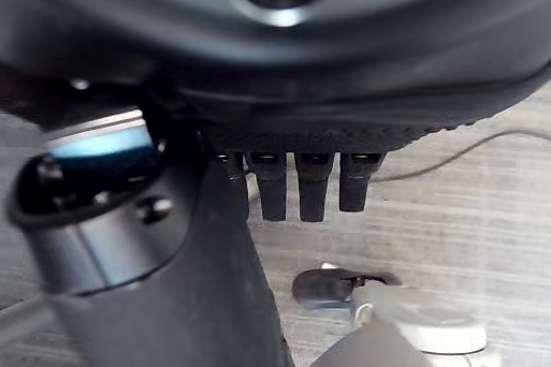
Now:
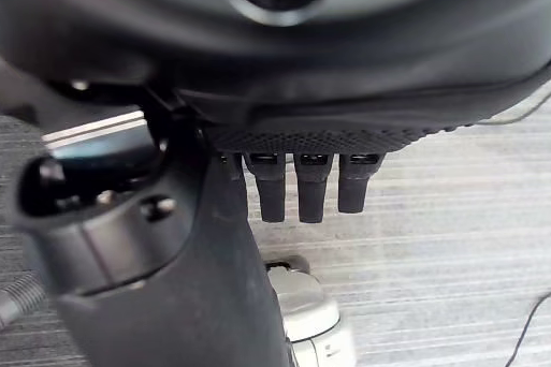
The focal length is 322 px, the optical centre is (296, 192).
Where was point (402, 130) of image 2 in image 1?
on the gripper
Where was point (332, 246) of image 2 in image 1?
[428, 270]
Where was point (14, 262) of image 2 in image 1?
hidden
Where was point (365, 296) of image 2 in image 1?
hidden
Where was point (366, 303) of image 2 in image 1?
hidden
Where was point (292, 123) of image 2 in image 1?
on the gripper
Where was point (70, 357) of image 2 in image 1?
hidden
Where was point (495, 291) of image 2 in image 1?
out of view
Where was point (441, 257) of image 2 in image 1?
out of view
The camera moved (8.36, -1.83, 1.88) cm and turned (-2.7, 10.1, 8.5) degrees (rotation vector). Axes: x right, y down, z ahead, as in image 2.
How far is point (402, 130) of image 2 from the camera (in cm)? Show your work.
Same point in image 1: it moves with the camera, so can't triangulate
Depth ≈ 7.6 cm
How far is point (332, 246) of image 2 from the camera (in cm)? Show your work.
Same point in image 1: (428, 270)
Lens distortion: small
Without the rotation = (428, 270) rotated by (2.7, -10.1, -8.5) degrees = (373, 235)
Parallax in x = 373 - 332 = 41 px
Pixels from centre = 373 - 296 = 77 px
Depth = (focal length × move right - pixels from centre × move ahead) / parallax = (322 × 8.36 - 77 × 1.88) / 41 = (2691.92 - 144.76) / 41 = 2547.16 / 41 = 62.1 cm
